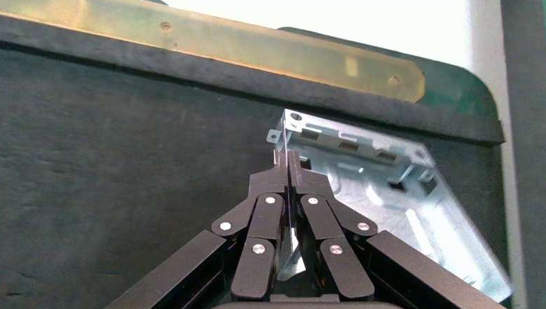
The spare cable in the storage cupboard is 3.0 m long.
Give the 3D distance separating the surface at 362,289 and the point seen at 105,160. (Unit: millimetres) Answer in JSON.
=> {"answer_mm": 179}
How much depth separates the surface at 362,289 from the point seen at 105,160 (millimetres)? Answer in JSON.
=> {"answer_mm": 119}
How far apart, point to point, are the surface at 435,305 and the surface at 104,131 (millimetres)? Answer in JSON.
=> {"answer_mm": 203}
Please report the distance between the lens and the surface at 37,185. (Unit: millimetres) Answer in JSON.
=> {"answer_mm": 185}
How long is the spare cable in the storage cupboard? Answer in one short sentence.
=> The spare cable is 3.0 m long.
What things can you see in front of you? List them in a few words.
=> Metal tray-like part, dark surface, yellowish strip, gripper
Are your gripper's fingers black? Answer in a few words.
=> Yes, they are black.
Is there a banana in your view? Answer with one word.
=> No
